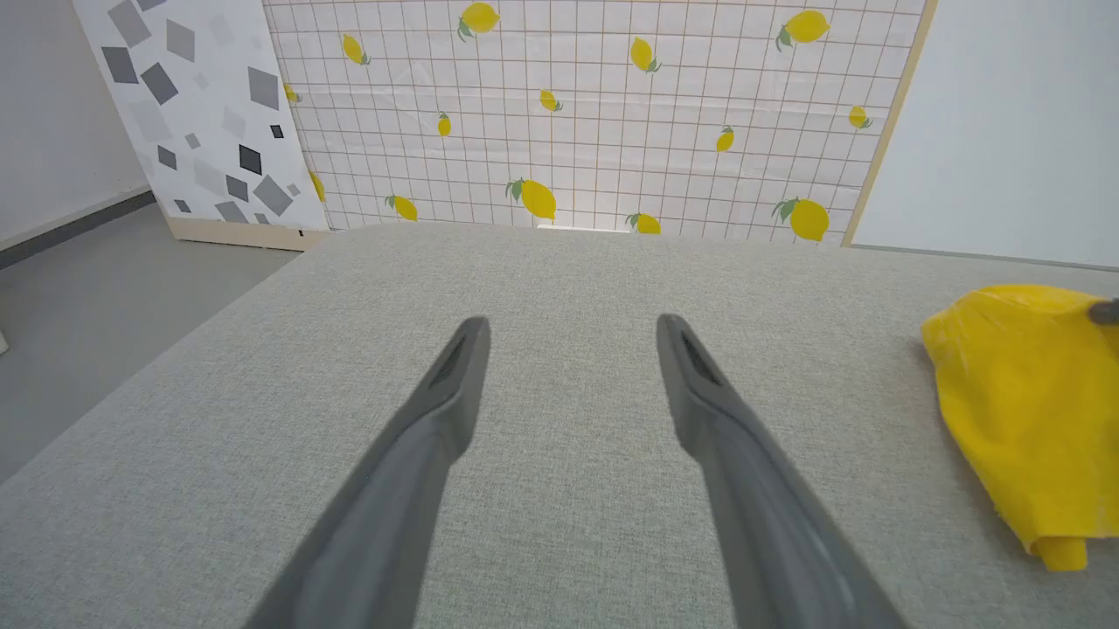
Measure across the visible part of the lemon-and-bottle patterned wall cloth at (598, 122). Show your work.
Real size ≈ 123.4 cm
Endpoints: (296, 122), (884, 122)
Size in the image = 884 − 296 = 588 px
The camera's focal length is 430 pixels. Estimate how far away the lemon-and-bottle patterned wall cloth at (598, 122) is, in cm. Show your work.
Distance = focal length × real size / size in the image = 430 × 123.4 / 588 = 90.2 cm
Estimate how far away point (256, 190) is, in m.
1.097
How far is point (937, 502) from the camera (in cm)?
19.4
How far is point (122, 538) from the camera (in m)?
0.191
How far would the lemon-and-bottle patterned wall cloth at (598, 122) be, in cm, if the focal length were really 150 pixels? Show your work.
Distance = focal length × real size / size in the image = 150 × 123.4 / 588 = 31.5 cm
